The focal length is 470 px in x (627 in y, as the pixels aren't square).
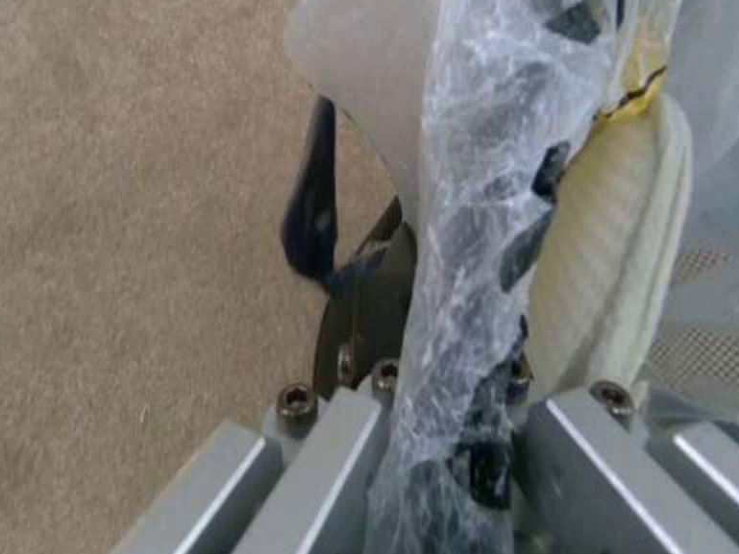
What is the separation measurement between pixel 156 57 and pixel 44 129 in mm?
99

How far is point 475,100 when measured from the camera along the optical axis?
8.1 cm

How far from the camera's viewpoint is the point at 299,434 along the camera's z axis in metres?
0.095

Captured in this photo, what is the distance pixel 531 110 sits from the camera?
0.081m

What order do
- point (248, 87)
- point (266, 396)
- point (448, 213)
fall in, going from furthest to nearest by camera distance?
point (248, 87)
point (266, 396)
point (448, 213)

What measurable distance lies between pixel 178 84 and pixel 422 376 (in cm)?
39.2

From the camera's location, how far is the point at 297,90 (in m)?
0.427

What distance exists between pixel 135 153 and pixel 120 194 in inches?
1.17

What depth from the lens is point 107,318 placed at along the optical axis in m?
0.335

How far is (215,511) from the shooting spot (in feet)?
0.233

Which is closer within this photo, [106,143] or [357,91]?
[357,91]

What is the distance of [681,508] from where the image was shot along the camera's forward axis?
68mm

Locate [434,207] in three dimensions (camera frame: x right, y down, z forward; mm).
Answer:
(12, -9, 85)

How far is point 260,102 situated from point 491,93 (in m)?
0.369

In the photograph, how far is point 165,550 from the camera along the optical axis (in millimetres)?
64

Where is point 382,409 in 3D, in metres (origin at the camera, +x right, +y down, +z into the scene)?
(0.003, 0.019, 0.092)

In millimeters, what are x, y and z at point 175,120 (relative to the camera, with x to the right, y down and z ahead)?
(-165, -100, 397)

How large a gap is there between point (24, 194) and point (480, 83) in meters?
0.396

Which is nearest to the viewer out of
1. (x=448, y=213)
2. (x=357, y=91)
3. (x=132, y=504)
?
(x=448, y=213)

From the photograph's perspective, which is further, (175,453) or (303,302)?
(303,302)

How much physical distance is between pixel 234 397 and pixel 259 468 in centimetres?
28.0

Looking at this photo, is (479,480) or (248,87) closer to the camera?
(479,480)

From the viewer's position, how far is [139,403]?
1.058 ft
